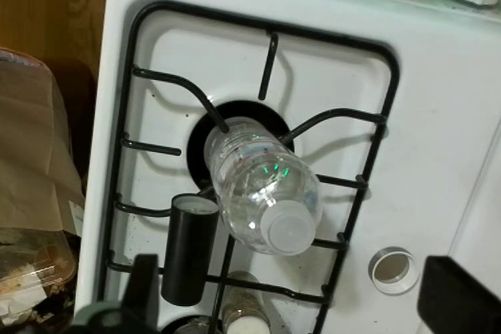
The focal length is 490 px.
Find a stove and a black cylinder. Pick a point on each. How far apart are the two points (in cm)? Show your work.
Stove: pixel (374, 69), depth: about 41.6 cm
Black cylinder: pixel (193, 221), depth: about 39.3 cm
Offset in the image plane: about 20.1 cm
Depth offset = 41.6 - 39.3 = 2.3 cm
Distance = sqrt(offset in the image plane^2 + depth offset^2) = sqrt(20.1^2 + 2.3^2) = 20.2 cm
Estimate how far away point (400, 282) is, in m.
0.48
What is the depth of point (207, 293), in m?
0.50
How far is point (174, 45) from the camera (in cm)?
41.0
